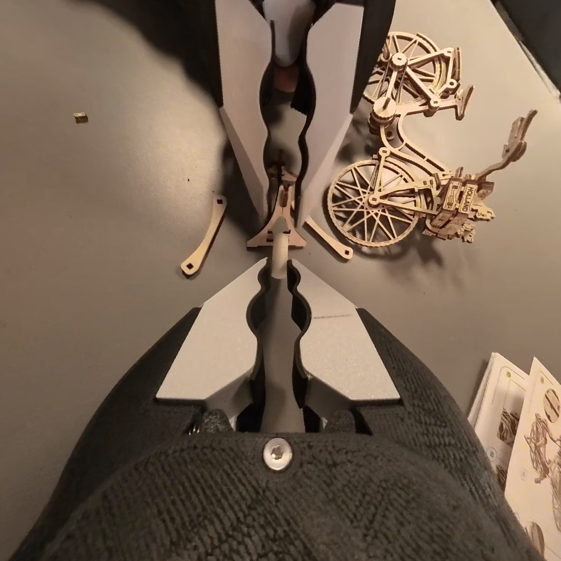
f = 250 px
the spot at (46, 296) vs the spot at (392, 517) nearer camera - the spot at (392, 517)
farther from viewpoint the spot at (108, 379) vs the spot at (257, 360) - the spot at (108, 379)
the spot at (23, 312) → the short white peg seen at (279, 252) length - 0.135 meters
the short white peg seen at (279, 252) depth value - 0.149 meters
